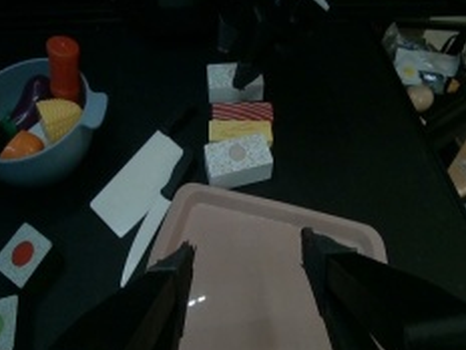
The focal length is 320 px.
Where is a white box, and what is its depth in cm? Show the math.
Pixel: (242, 159)
Edge pixels: (208, 168), (270, 155)
Size in pixels = sqrt((270 - 208)^2 + (168 - 155)^2) = 63 px
Real size ≈ 7.2 cm
Distance from the camera = focal length * real size / size in pixels = 320 * 7.2 / 63 = 36.6 cm
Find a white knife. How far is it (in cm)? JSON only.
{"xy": [157, 210], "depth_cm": 34.0}
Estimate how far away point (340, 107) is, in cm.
43.2
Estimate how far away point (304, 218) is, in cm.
33.6
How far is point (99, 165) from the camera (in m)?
0.365
